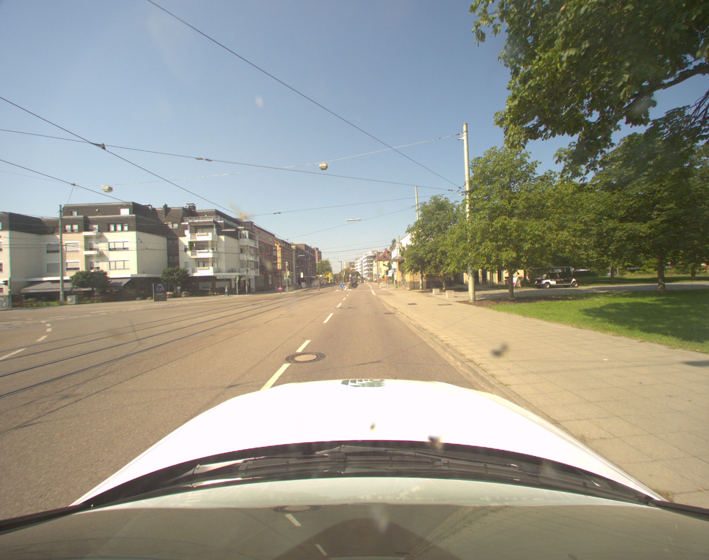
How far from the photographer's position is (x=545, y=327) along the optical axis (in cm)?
689

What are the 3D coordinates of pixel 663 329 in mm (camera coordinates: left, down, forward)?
(-6518, 1088, 5682)

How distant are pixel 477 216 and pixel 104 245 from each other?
50472 millimetres

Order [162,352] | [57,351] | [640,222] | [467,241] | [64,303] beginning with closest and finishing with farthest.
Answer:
1. [162,352]
2. [57,351]
3. [467,241]
4. [640,222]
5. [64,303]

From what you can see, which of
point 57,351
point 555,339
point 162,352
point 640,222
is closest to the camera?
point 555,339

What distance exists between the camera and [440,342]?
6078 millimetres

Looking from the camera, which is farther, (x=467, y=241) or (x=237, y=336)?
(x=467, y=241)

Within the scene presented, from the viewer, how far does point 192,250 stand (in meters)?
44.1

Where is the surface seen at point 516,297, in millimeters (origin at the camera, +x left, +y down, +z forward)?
(-9730, 1179, 16446)

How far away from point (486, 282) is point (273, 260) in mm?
53104

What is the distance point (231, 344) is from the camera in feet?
23.6

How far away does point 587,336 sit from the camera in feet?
18.4

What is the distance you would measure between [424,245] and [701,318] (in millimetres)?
19611

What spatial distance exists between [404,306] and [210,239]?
1564 inches

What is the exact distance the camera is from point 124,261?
39.0 meters

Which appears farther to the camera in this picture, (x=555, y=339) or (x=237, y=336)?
(x=237, y=336)

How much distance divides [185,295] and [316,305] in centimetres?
3305

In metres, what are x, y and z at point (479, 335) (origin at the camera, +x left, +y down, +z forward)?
(-2.90, 1.36, 6.39)

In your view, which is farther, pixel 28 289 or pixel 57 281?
pixel 57 281

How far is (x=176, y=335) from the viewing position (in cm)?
912

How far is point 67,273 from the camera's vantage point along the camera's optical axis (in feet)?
126

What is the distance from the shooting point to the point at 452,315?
996 centimetres

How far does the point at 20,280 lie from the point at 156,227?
1739 cm
